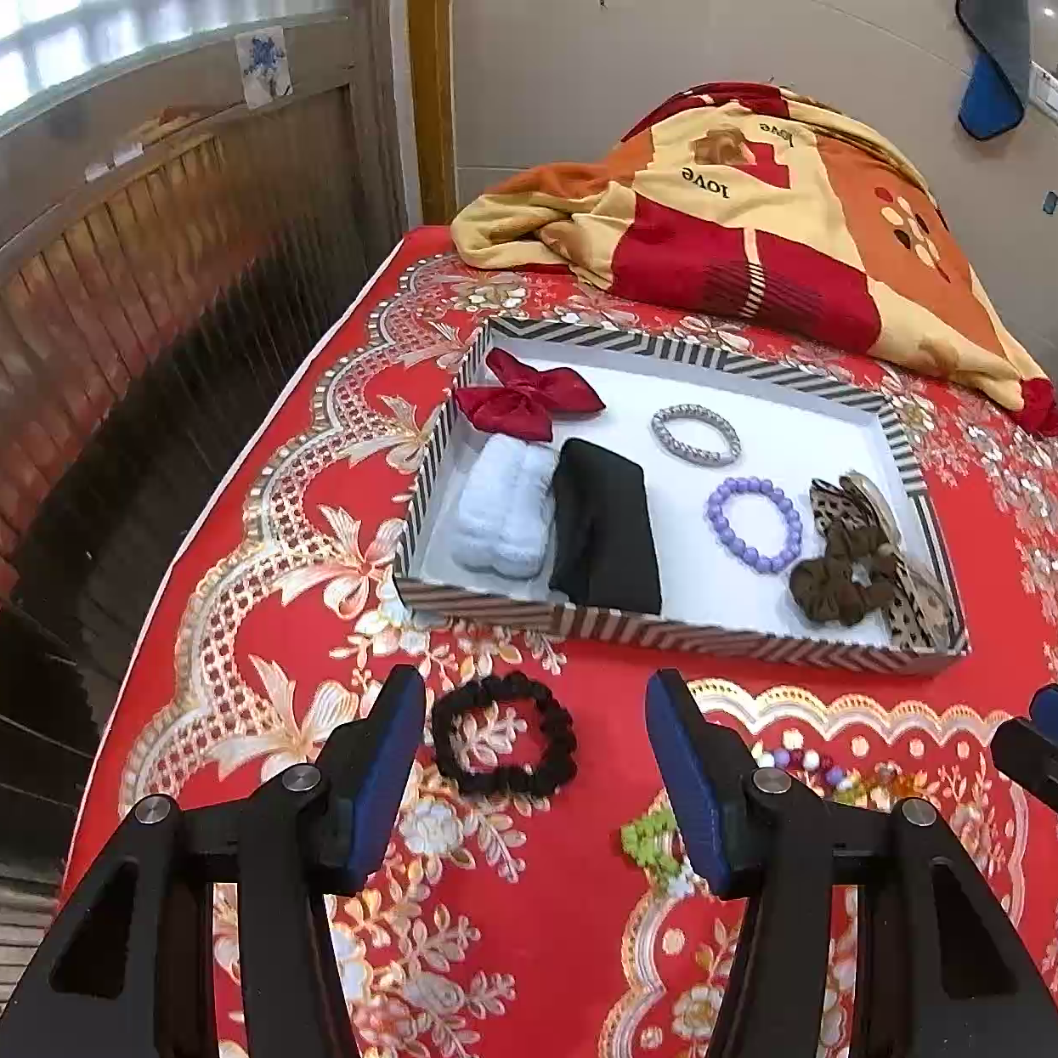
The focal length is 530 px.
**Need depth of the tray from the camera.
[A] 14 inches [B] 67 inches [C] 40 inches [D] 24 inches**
[A] 14 inches

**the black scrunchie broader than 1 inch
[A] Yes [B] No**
[A] Yes

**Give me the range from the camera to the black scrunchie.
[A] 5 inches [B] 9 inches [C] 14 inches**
[B] 9 inches

